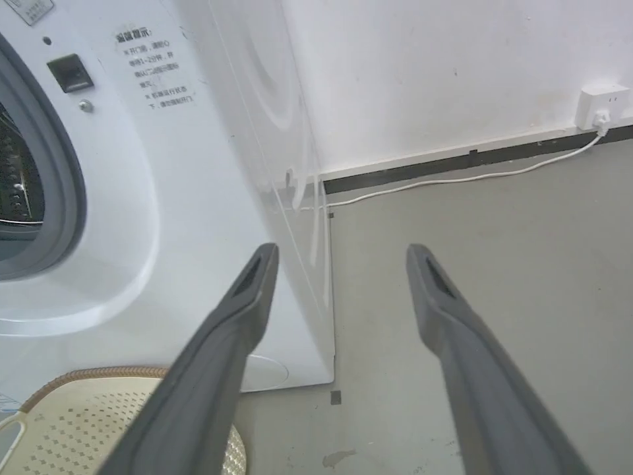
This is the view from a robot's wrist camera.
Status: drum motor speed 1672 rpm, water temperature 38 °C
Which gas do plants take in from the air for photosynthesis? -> Carbon dioxide
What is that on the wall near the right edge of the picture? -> A white electrical outlet
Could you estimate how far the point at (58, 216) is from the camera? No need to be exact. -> 12 inches
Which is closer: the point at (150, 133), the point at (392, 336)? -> the point at (150, 133)
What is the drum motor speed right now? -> The drum motor speed is 1672 rpm.
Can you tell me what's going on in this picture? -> A gripper's two grey fingers reach over a grey floor beside a white front-loading washing machine, with a perforated basket at the lower left and a cord plugged in by the wall.
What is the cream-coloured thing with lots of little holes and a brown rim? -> It looks like a plastic basket.
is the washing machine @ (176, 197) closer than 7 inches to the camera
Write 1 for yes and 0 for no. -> 0
